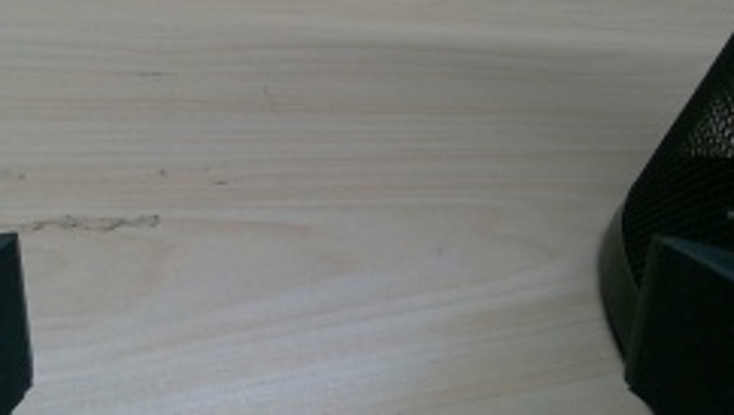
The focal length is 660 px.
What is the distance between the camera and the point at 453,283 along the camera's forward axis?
0.696 feet

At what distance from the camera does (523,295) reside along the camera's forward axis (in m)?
0.218

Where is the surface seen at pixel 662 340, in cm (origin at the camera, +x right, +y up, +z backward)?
(3.7, -1.7, -9.1)

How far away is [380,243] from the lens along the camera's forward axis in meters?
0.217

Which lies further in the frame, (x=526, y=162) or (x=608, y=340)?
(x=526, y=162)

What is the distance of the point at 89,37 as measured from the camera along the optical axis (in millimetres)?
259

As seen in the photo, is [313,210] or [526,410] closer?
[526,410]

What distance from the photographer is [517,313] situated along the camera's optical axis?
21.0 cm

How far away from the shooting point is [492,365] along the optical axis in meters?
0.192

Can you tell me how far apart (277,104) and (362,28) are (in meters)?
0.092

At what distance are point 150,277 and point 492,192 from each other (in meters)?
0.135

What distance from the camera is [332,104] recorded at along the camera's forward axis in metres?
0.271

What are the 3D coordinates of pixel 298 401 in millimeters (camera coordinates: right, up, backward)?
(-17, -49, -163)

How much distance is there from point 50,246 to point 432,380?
0.112 m

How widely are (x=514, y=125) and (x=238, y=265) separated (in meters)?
0.157

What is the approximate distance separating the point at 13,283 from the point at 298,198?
142 mm

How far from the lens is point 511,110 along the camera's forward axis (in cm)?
30.8

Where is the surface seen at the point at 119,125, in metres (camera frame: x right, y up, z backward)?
(-0.087, 0.029, -0.223)

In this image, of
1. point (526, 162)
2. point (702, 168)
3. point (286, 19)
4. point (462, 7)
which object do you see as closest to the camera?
point (702, 168)

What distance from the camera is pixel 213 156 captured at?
22.5cm

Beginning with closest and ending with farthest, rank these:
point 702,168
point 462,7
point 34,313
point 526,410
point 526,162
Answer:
point 34,313, point 526,410, point 702,168, point 526,162, point 462,7

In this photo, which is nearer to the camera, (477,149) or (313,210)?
(313,210)

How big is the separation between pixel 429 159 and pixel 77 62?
0.467 ft
